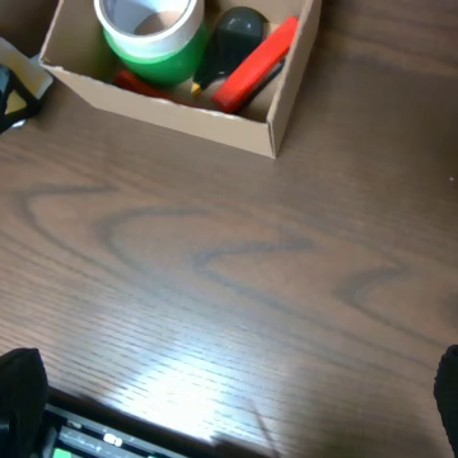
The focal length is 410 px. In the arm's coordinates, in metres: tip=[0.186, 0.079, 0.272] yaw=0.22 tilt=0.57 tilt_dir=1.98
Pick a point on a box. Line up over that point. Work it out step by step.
Box: at (79, 59)
Going straight down, the gripper lands at: (276, 306)
Offset right in the image ≈ -0.169 m
Offset up in the image ≈ 0.215 m
Image right, in the arm's axes = (cos(yaw), sin(yaw)) = (cos(0.22), sin(0.22)) = (0.976, 0.218)
Image up, in the arm's axes = (-sin(yaw), cos(yaw)) = (-0.218, 0.976)
Move = offset right × image right + offset up × image up = -0.169 × (0.976, 0.218) + 0.215 × (-0.218, 0.976) = (-0.212, 0.173) m
New position = tip + move = (0.186, 0.079) + (-0.212, 0.173) = (-0.026, 0.252) m
Distance to move = √((-0.212)² + 0.173²) = 0.274 m
Lined up already (within 0.02 m)? 0.274 ≥ 0.02, so no
